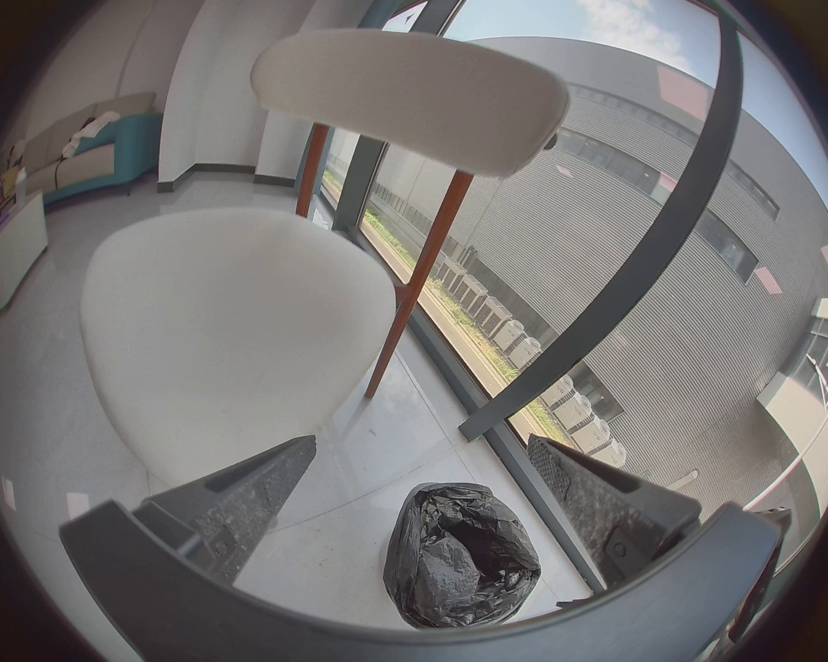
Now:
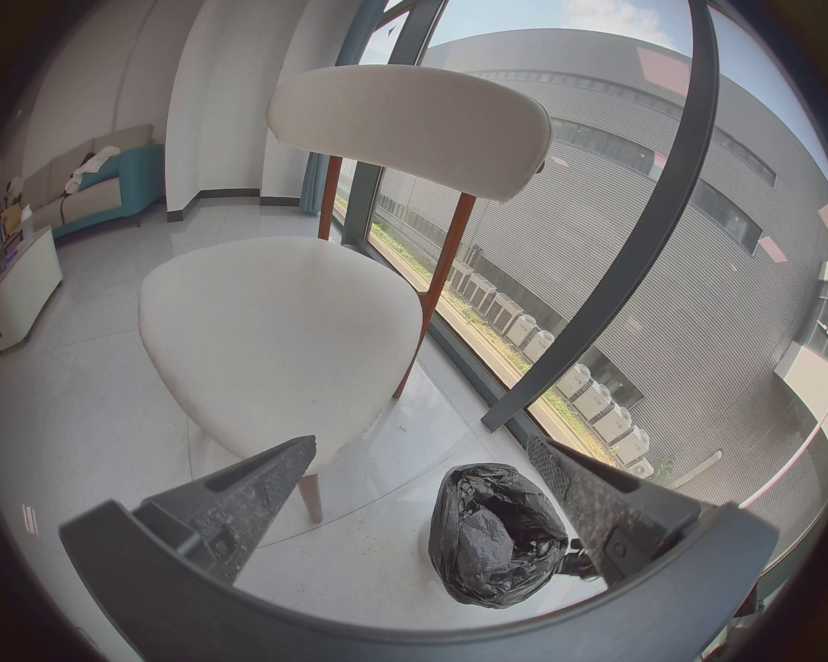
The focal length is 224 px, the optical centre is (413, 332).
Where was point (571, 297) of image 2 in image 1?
[564, 307]
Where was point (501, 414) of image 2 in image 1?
[480, 423]
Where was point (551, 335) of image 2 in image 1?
[538, 343]
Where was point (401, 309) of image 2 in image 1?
[371, 296]
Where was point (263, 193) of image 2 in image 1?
[258, 171]
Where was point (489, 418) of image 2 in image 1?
[467, 426]
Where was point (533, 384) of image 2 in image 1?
[517, 394]
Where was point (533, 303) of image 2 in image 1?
[523, 309]
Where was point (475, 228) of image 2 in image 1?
[473, 228]
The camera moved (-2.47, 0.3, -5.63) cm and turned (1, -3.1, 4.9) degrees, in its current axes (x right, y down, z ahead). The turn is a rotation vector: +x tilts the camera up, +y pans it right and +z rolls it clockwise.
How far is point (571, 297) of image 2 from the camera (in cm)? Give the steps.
In image 1: (564, 307)
Lens distortion: too large to triangulate
Depth by eye ≈ 60.6 cm
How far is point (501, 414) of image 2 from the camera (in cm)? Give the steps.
In image 1: (480, 423)
Lens distortion: small
With the camera's turn undone = (480, 423) rotated by (-1, 3.1, -4.9) degrees = (502, 423)
Parallax in y = 423 − 414 = 9 px, too small to triangulate
Depth by eye ≈ 67.3 cm
